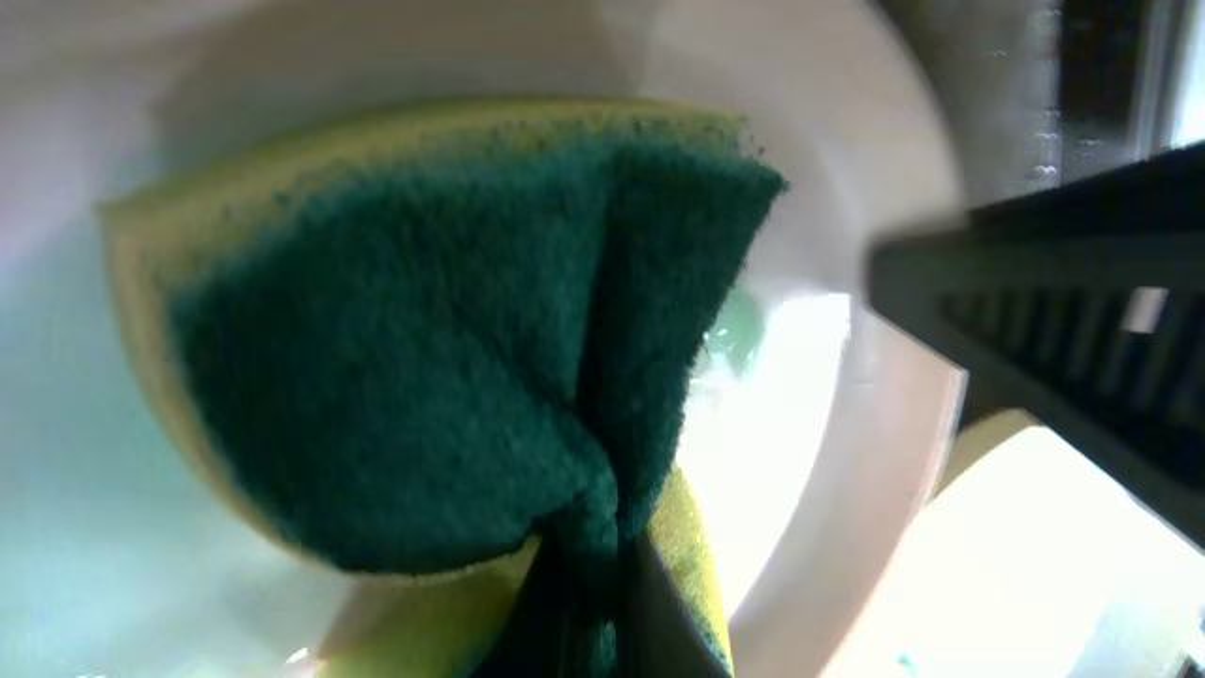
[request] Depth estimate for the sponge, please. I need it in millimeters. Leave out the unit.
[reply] 84
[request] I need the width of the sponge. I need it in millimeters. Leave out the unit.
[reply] 76
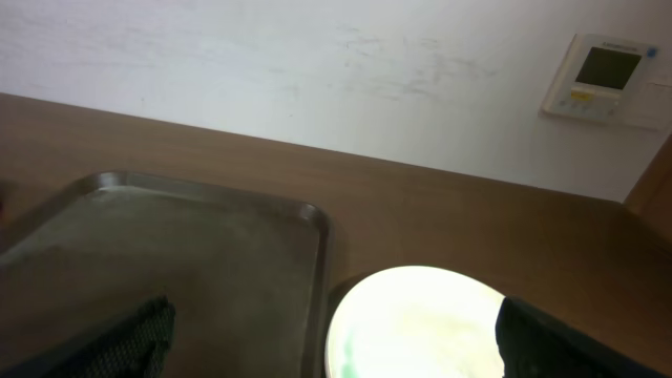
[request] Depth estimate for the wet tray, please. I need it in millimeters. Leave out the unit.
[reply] 351
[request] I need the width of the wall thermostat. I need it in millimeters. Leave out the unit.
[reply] 119
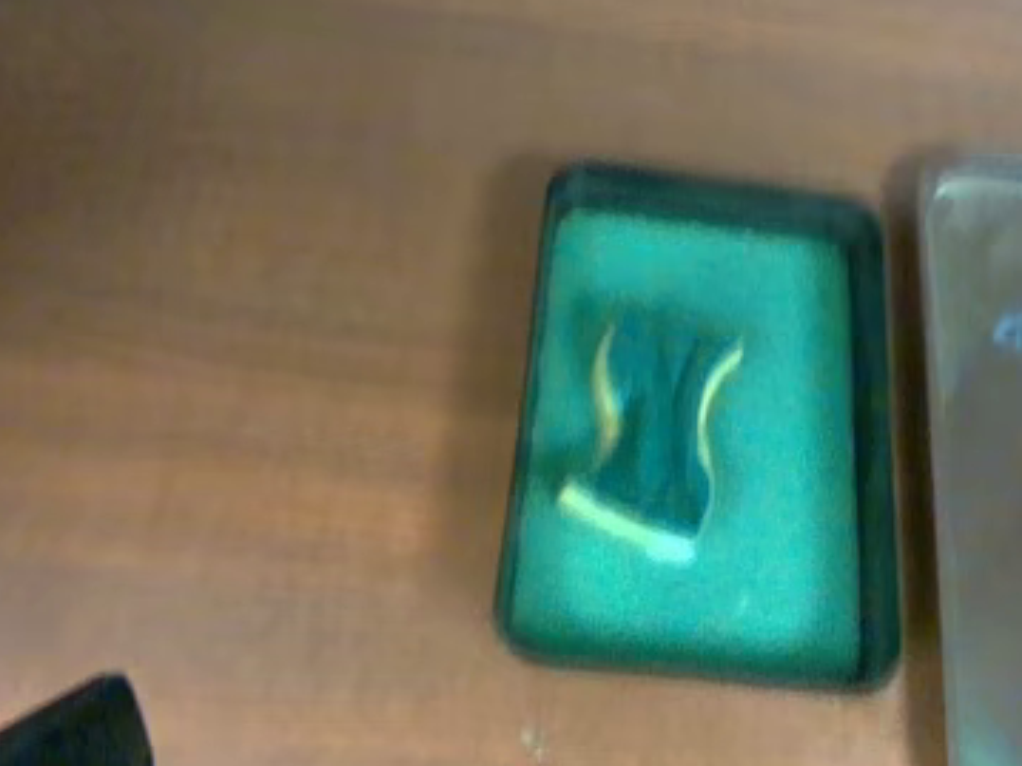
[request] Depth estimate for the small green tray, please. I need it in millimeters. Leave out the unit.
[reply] 530
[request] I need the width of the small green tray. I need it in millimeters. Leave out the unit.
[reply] 189
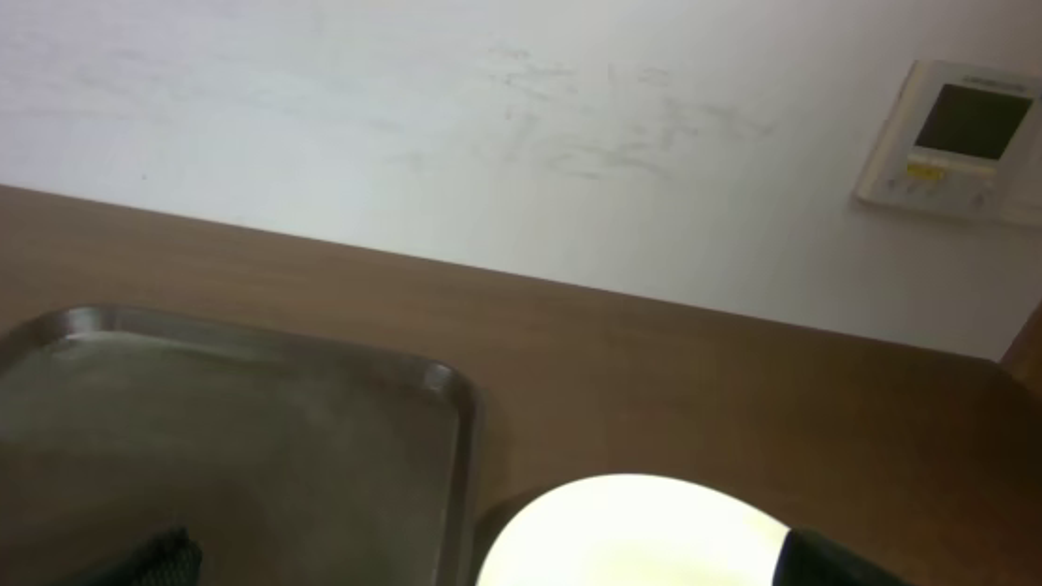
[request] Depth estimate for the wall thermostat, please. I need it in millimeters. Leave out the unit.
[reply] 523
